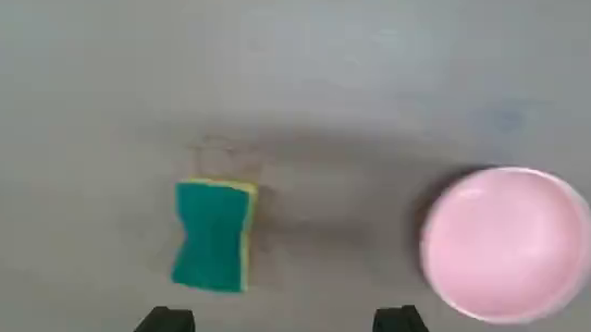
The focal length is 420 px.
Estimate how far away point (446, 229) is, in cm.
38.5
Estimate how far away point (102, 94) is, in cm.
39.2
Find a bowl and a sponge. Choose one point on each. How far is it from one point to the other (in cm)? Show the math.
Bowl: at (508, 245), depth ≈ 38.6 cm
Sponge: at (213, 235), depth ≈ 39.4 cm
Difference in the image plane ≈ 27.3 cm
Depth difference = 39.4 - 38.6 = 0.8 cm
Distance = √(difference in the image plane² + depth difference²) = √(27.3² + 0.8²) = 27.3 cm
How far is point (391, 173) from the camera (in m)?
0.394
